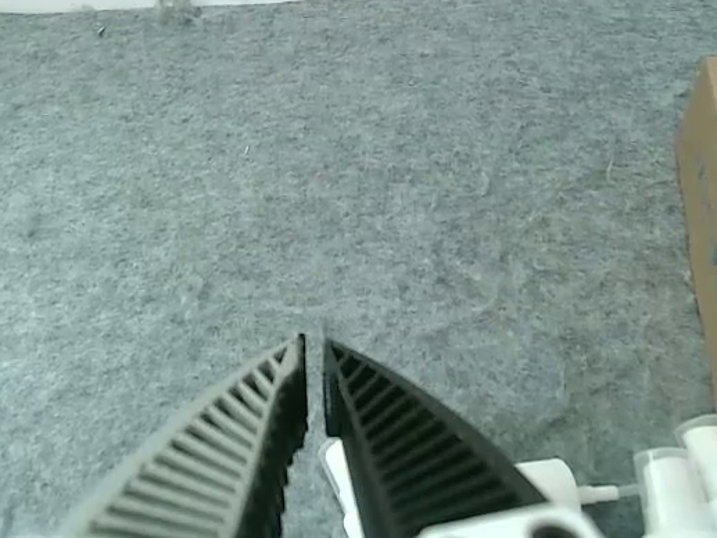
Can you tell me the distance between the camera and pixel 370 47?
0.432m

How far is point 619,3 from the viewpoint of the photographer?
446 mm

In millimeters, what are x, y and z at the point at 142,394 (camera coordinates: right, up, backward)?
(-98, -57, -289)

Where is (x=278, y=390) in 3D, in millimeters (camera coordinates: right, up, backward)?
(-14, -22, -112)

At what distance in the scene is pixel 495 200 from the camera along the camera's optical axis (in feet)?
1.100

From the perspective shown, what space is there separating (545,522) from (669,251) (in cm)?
26.9

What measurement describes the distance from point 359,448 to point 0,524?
229 mm

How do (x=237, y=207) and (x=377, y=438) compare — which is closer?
(x=377, y=438)

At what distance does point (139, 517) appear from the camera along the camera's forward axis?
0.086 metres

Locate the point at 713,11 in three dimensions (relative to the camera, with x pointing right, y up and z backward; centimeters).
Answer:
(25.3, 18.3, -43.5)

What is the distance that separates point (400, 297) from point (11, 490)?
188mm

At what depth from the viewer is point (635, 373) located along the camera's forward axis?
26.9cm

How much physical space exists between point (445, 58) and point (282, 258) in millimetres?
190

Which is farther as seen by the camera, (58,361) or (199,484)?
(58,361)

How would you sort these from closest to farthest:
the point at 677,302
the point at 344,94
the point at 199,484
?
the point at 199,484 → the point at 677,302 → the point at 344,94

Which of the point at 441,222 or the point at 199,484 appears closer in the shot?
the point at 199,484

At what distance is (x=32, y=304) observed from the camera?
0.335 metres

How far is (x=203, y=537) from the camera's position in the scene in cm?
8.2

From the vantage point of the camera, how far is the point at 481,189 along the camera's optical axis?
341mm

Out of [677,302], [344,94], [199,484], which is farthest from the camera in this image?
[344,94]

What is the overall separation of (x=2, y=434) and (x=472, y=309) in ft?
0.728

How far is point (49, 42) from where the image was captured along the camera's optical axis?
19.29 inches

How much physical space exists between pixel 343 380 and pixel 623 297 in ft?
0.707
